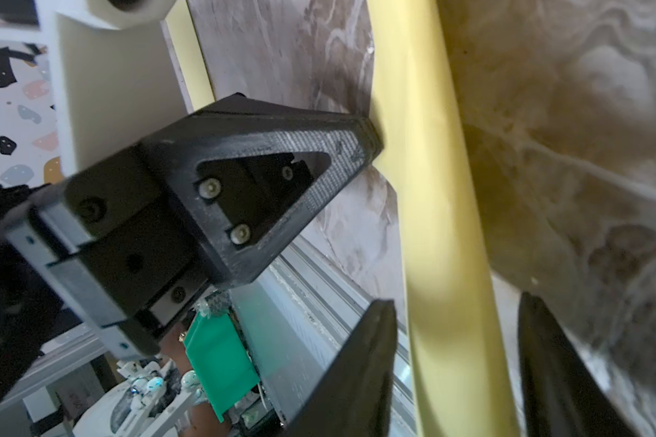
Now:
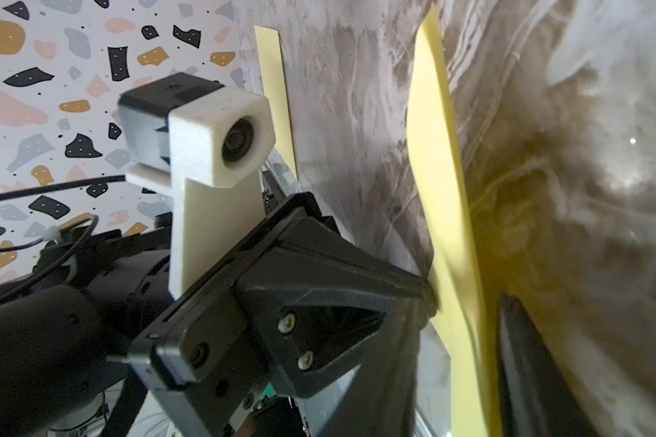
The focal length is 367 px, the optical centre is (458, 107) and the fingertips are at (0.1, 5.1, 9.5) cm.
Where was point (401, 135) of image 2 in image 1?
out of view
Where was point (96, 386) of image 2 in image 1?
out of view
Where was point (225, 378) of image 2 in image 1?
[138, 254]
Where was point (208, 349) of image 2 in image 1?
[104, 206]
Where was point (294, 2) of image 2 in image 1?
out of view
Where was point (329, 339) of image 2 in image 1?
[269, 216]
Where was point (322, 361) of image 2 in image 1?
[260, 234]
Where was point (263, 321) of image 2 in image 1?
[178, 184]
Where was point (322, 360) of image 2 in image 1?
[261, 233]
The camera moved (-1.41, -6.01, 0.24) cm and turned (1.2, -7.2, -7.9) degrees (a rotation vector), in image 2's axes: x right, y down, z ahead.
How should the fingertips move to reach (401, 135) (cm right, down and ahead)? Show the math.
Match in image 1: out of view, so can't triangulate
Depth ~ 16.8 cm
Right of the camera = (x - centre x) * depth / focal length = (401 - 458) * 16.8 / 367 = -2.6 cm
Down from the camera = (y - centre y) * depth / focal length = (135 - 107) * 16.8 / 367 = 1.3 cm
Offset = (right, down, depth) - fingertips = (-2.6, 1.3, 16.8) - (0.1, 5.1, 9.5) = (-2.7, -3.8, 7.3) cm
Between the fingers? no
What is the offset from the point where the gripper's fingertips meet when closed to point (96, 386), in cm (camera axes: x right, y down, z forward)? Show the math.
Match in image 1: out of view, so can't triangulate
Depth ~ 17.0 cm
Right of the camera ~ -16.8 cm
Down from the camera ~ 12.1 cm
Offset = (right, down, depth) - fingertips = (-16.8, 12.1, 17.0) - (0.1, 5.1, 9.5) = (-16.9, 7.0, 7.5) cm
Between the fingers? no
